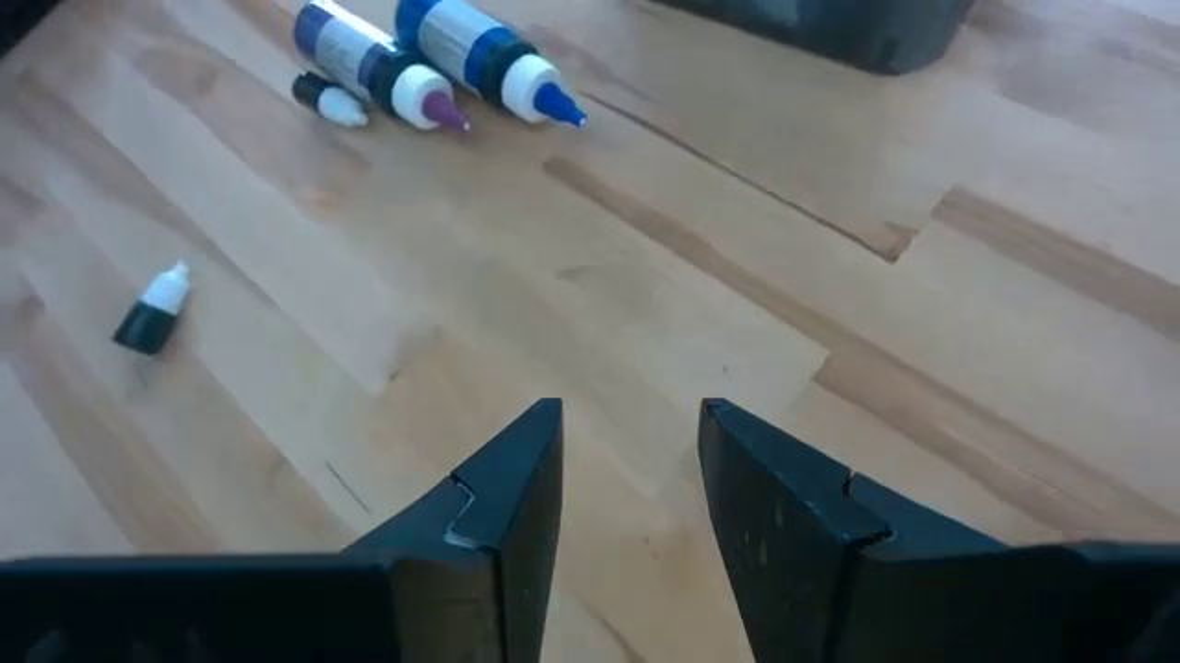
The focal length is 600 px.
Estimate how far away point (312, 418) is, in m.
0.277
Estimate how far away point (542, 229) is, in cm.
27.9
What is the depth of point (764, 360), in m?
0.237
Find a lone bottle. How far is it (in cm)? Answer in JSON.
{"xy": [153, 312], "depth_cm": 30.0}
